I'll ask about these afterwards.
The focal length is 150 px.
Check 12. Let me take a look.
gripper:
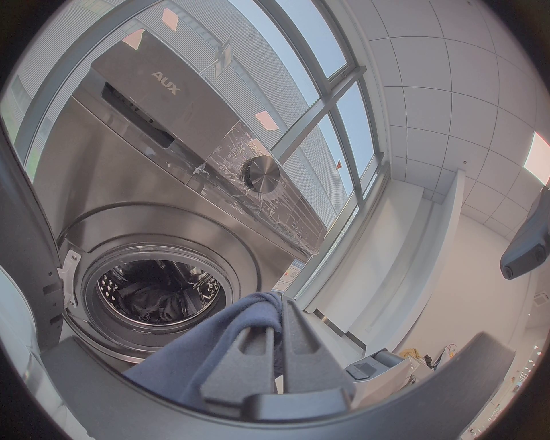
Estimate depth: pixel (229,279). 28.1 centimeters.
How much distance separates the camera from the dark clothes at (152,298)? About 31.2 centimeters from the camera.
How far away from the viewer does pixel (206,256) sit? Looks like 23.8 centimeters.
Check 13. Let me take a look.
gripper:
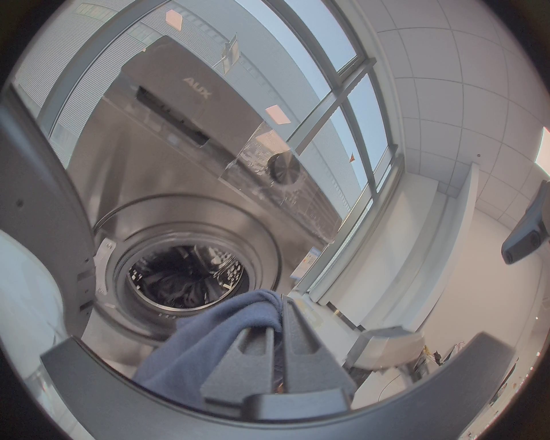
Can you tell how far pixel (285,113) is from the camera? It's 98.3 centimeters away.
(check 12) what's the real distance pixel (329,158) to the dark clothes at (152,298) Around 177.2 centimeters.
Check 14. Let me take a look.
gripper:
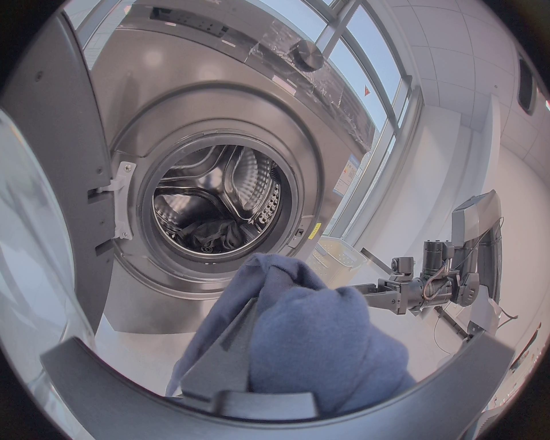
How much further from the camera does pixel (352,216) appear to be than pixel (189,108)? 176.6 centimeters more distance.
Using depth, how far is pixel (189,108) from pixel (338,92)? It's about 27.1 centimeters.
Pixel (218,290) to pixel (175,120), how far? Looks like 37.3 centimeters.
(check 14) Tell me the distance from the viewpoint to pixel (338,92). That's 22.4 centimeters.
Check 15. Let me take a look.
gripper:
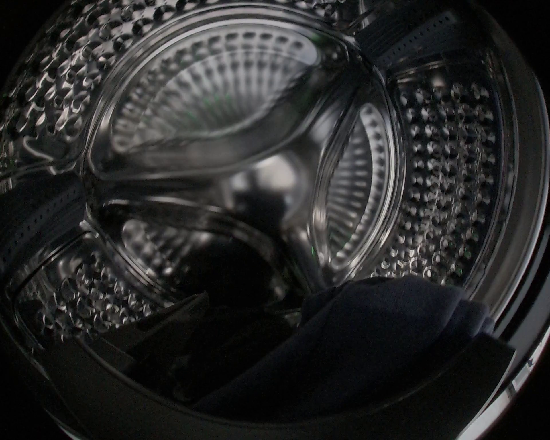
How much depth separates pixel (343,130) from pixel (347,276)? Roughly 10.1 centimeters farther from the camera.
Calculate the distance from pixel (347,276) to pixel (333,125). 24.9 centimeters
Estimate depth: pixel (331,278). Approximately 24.9 centimeters.
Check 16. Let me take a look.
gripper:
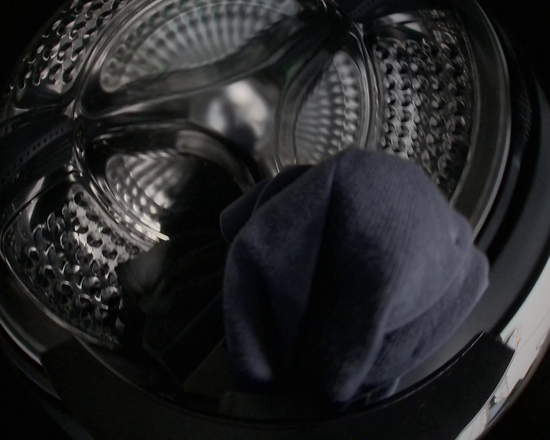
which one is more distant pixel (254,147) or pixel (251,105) The more distant is pixel (254,147).
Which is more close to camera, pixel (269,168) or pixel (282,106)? Pixel (282,106) sits closer.
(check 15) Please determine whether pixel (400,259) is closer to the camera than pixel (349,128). No.
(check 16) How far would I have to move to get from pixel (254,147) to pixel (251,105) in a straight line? I'd say 5.2 centimeters.
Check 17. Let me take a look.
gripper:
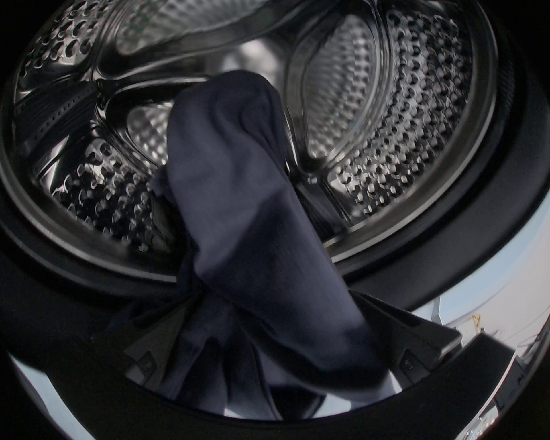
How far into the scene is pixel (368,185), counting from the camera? 23.0 centimeters or so.
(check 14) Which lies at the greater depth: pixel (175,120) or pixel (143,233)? Pixel (143,233) is further away.
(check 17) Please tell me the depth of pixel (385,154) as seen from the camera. Roughly 20.7 centimeters from the viewpoint.
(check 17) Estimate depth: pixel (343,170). It's roughly 28.5 centimeters from the lens.
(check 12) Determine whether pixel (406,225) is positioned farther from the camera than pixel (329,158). Yes.
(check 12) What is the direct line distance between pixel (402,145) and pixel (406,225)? Looks like 131.0 centimeters.
